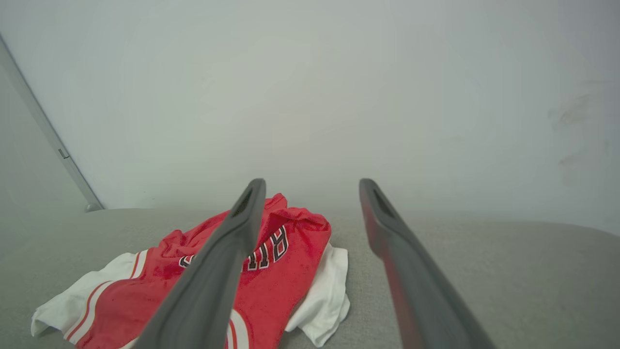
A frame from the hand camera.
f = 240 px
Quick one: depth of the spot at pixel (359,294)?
The spot at pixel (359,294) has a depth from the camera of 26.5 cm.
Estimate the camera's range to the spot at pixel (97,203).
The spot at pixel (97,203) has a depth from the camera of 88.1 cm.
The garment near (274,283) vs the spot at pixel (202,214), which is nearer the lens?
Looking at the garment near (274,283) and the spot at pixel (202,214), what sits nearer the lens is the garment near (274,283).
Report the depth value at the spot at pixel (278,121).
The distance from the camera to the spot at pixel (278,121) is 54.6 cm.
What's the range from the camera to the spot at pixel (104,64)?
Measured from the camera, the spot at pixel (104,64) is 59.2 cm away.
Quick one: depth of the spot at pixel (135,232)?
In camera coordinates, the spot at pixel (135,232) has a depth of 45.0 cm.
